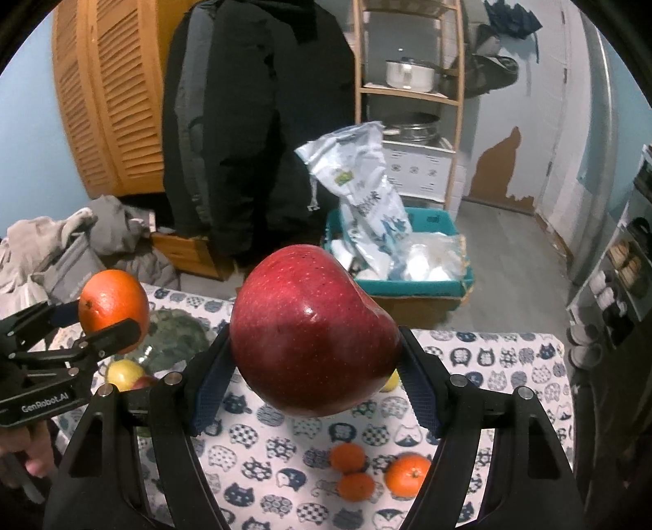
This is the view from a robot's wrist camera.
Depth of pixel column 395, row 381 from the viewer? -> 31.8 cm
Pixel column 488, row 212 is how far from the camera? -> 138.3 cm
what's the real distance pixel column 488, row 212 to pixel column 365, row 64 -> 120.4 cm
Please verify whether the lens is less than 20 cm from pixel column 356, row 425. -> nope
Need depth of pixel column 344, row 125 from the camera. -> 60.7 cm
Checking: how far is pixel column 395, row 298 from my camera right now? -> 54.1 cm
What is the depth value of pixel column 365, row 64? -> 69.5 cm
